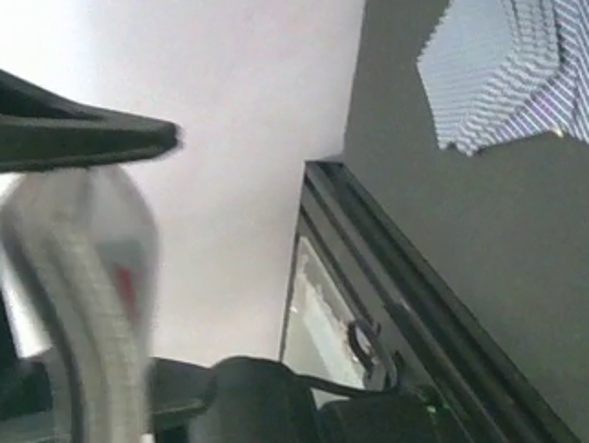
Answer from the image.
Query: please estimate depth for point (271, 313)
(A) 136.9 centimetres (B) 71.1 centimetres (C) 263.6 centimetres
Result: (B)
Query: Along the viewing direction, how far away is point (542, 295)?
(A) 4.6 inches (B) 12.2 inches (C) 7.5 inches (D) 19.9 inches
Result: (B)
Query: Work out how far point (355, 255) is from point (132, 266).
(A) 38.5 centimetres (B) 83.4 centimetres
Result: (A)
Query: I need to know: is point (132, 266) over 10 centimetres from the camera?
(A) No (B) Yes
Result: (B)
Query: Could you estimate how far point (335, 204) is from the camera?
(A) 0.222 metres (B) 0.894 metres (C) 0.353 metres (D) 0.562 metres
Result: (D)
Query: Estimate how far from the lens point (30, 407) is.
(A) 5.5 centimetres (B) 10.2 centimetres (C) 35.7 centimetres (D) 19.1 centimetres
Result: (D)
